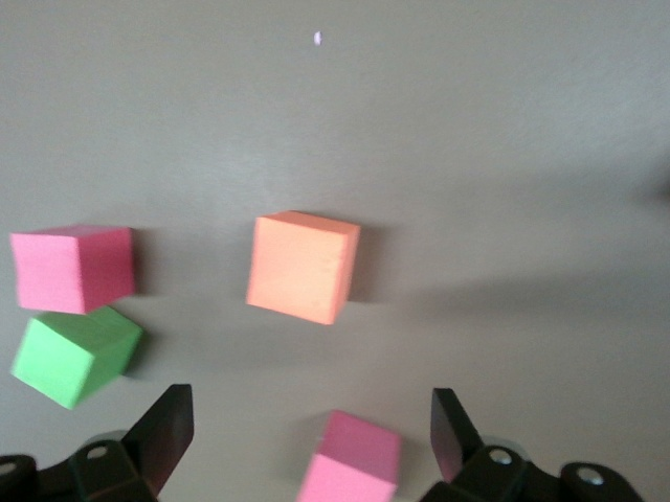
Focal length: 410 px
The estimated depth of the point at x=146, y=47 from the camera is 32.0 cm.
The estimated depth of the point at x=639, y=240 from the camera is 27.7 cm.
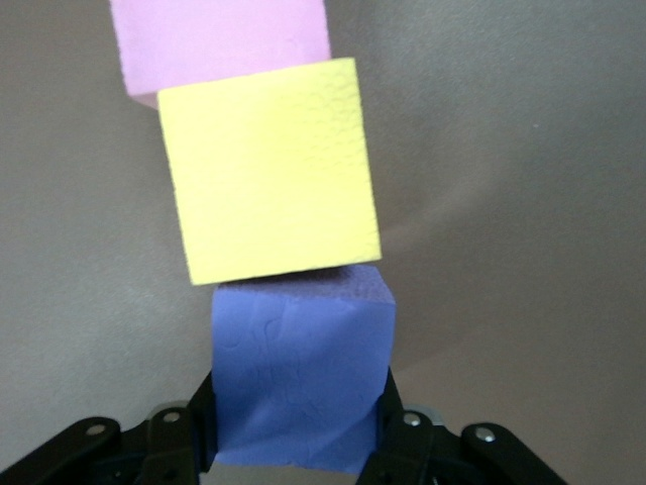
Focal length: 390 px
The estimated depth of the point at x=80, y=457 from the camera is 9.6 cm.
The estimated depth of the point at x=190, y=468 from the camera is 8.6 cm.
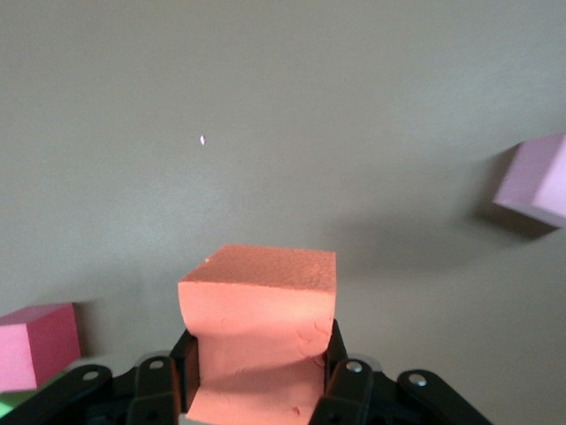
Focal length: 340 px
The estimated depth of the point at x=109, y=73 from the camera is 33.4 cm.
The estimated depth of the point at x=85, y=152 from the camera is 34.4 cm.
